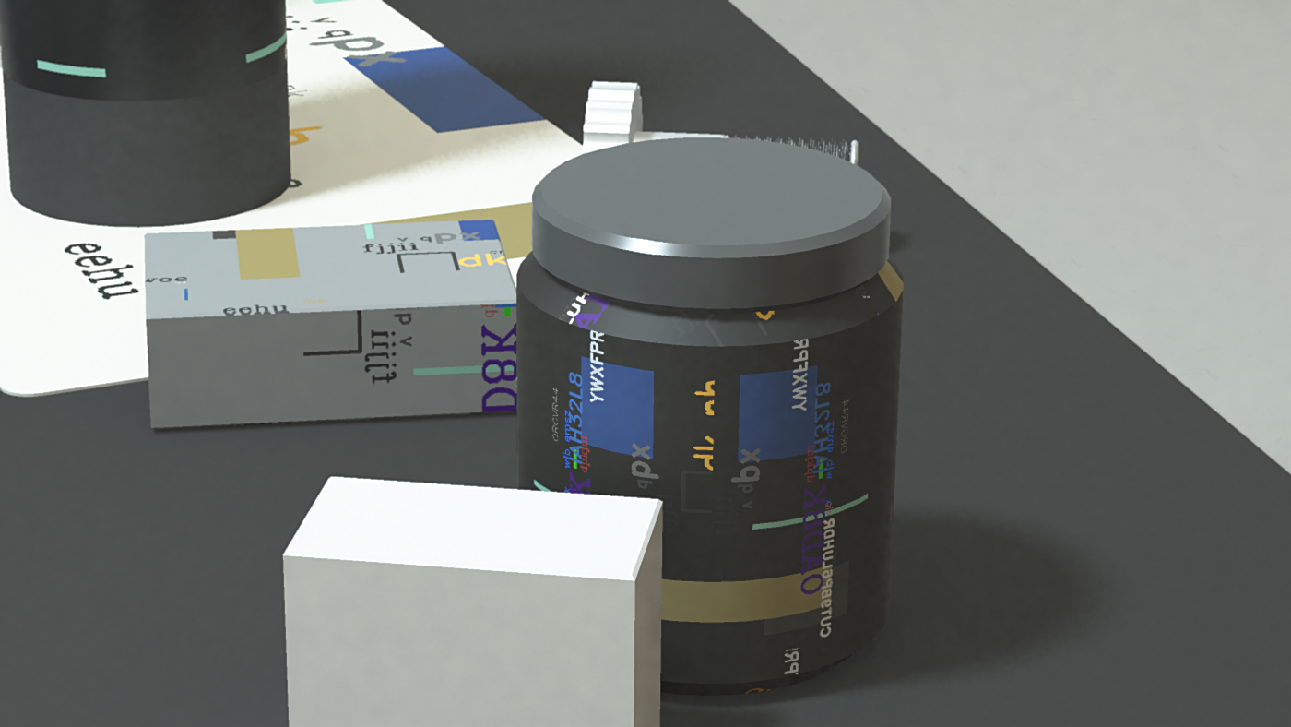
### is the jar located at <723, 389> behind the box located at <328, 324> depth-wise
Write 1 for yes and 0 for no.
0

### is the spot at <483, 387> behind the spot at <896, 75> depth-wise
Write 1 for yes and 0 for no.
0

### is the spot at <730, 156> behind the spot at <783, 130> depth-wise
Write 1 for yes and 0 for no.
0

### is the spot at <775, 663> behind the spot at <895, 30> depth-wise
Write 1 for yes and 0 for no.
0

### Tell me how far it is between the jar located at <723, 389> and the spot at <775, 663>.
Just about 6.5 cm.

### Estimate the distance from the camera to the spot at <463, 512>.
About 65.0 cm.

